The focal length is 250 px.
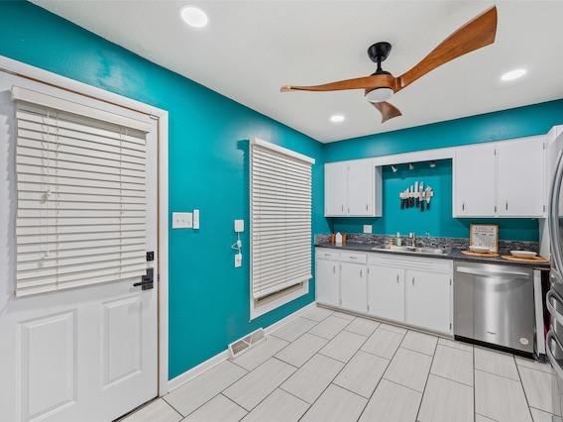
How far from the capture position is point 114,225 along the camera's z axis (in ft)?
5.57

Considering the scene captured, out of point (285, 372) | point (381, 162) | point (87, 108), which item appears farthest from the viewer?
point (381, 162)

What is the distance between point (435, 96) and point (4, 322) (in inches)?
146

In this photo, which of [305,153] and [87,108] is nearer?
[87,108]

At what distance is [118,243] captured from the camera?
1711 mm

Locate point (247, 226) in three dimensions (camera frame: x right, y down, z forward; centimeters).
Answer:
(-37, 17, 271)

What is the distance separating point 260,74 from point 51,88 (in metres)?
1.43

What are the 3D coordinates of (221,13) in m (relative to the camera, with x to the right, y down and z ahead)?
(-0.35, -1.18, 1.48)

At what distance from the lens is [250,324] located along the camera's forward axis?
273cm

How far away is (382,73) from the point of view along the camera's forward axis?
1.72 m

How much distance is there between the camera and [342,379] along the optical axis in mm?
2107

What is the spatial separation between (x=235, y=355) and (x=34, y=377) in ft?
4.87

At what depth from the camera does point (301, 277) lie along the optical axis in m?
3.39

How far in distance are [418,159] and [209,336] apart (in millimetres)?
3324

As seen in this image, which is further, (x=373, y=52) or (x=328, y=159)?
(x=328, y=159)

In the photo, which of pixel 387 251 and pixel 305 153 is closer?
pixel 387 251

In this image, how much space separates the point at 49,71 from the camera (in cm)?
146

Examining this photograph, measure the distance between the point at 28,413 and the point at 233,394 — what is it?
3.98 ft

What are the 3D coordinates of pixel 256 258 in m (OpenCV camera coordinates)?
(-0.28, 0.53, 2.76)

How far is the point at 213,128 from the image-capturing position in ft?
7.87

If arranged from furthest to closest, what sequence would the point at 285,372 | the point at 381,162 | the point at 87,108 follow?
the point at 381,162
the point at 285,372
the point at 87,108

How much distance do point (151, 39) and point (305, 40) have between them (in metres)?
1.06

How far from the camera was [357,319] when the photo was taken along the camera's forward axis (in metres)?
3.33
